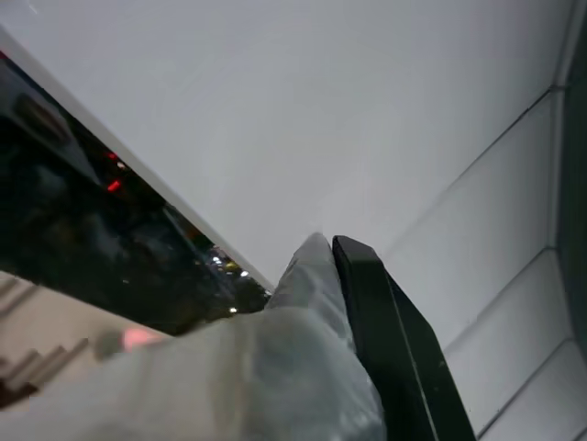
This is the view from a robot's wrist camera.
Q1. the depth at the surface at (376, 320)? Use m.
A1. 0.074 m

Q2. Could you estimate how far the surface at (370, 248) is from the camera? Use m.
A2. 0.090 m

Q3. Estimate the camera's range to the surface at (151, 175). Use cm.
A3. 63.1 cm

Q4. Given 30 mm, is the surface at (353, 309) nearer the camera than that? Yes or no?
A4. no

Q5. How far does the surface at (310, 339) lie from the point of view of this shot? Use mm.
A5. 69 mm

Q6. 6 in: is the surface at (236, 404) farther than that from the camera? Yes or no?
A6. no

